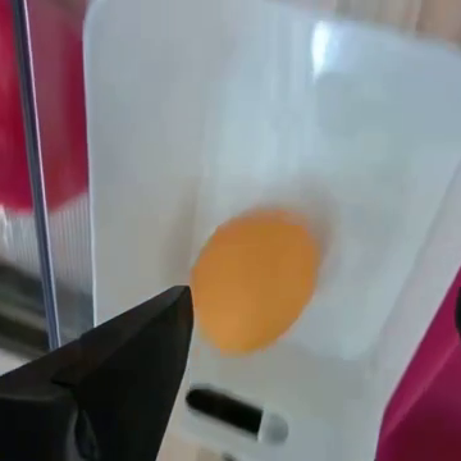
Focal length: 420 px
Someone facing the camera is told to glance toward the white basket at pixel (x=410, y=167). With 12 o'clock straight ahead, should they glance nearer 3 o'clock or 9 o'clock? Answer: 9 o'clock
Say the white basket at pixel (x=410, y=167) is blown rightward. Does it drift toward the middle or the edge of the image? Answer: the edge
